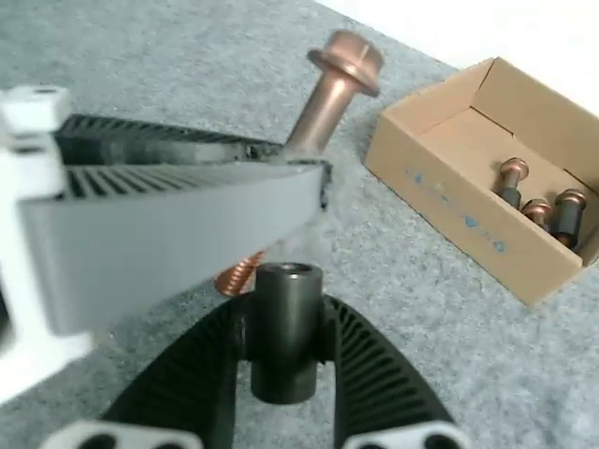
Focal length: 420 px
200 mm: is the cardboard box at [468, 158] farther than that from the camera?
yes
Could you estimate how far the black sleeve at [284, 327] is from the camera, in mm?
approximately 113 mm
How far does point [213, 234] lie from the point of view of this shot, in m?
approximately 0.080 m
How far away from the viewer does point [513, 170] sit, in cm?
approximately 32.5 cm
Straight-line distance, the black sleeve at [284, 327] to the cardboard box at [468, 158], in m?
approximately 0.284 m
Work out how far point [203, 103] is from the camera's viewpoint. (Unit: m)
approximately 0.340 m
